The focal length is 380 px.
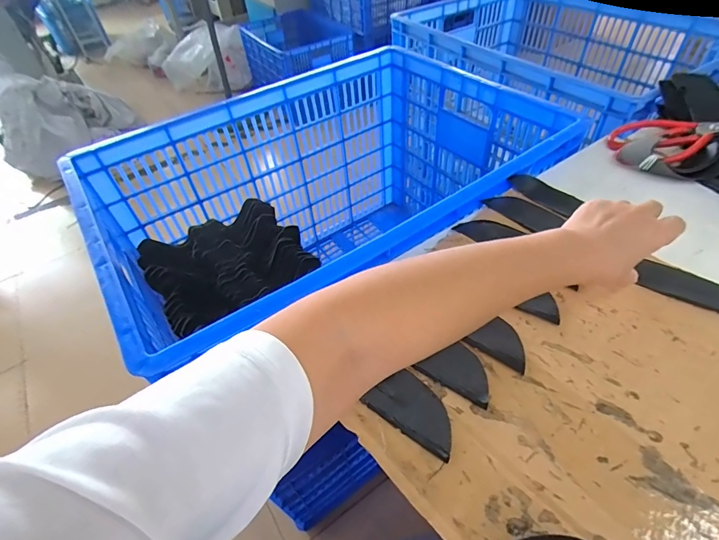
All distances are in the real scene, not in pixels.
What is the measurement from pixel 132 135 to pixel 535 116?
2.166 feet

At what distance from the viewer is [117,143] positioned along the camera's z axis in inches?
24.30

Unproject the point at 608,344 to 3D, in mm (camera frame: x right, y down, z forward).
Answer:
(221, 66, 341)

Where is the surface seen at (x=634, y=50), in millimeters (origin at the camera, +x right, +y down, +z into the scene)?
(684, -544, 956)

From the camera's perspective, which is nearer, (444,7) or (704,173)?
(704,173)

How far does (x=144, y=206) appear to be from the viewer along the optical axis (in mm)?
699

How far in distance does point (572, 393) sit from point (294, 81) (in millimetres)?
694

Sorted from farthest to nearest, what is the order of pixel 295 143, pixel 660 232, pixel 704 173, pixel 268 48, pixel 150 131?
pixel 268 48
pixel 295 143
pixel 150 131
pixel 704 173
pixel 660 232

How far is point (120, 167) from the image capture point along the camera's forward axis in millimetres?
642

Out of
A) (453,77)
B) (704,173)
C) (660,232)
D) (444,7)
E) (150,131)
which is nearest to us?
(660,232)

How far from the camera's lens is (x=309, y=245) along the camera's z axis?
3.287ft

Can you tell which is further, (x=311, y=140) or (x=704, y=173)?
(x=311, y=140)

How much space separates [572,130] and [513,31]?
0.85m

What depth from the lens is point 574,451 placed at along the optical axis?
28.8cm

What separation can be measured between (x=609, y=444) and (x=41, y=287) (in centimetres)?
199.7

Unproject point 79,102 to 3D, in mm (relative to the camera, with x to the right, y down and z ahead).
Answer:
(-1474, -882, 2025)

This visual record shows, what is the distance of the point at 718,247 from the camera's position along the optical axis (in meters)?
0.42

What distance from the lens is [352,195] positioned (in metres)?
0.99

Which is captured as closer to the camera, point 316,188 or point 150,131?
point 150,131

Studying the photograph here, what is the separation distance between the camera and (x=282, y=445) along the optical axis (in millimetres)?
180

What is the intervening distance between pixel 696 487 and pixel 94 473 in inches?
14.13

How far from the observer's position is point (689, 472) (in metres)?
0.27

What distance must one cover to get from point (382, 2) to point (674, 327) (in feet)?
7.55
